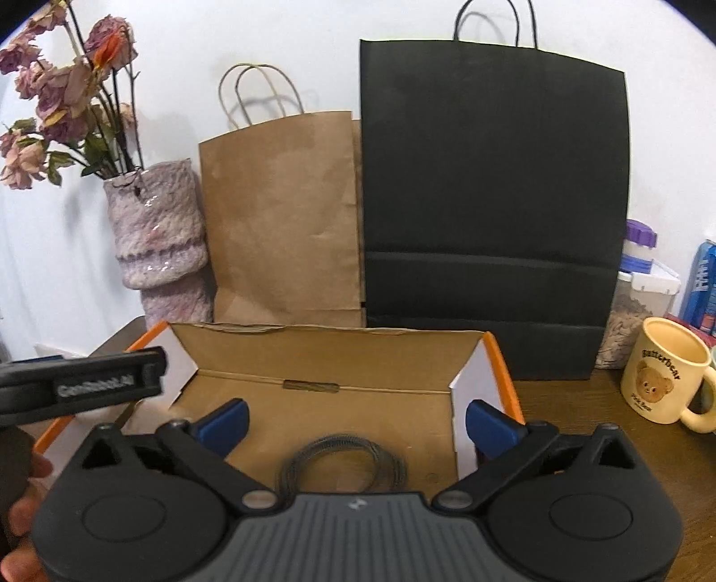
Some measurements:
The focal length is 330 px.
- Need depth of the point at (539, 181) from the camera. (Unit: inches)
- about 9.2 inches
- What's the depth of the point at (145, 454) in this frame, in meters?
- about 0.071 meters
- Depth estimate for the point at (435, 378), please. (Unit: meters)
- about 0.299 meters
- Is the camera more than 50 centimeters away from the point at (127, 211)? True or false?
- false
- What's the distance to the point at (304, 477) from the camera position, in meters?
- about 0.229 meters
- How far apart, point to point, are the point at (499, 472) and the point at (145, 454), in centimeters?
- about 8.9 centimeters
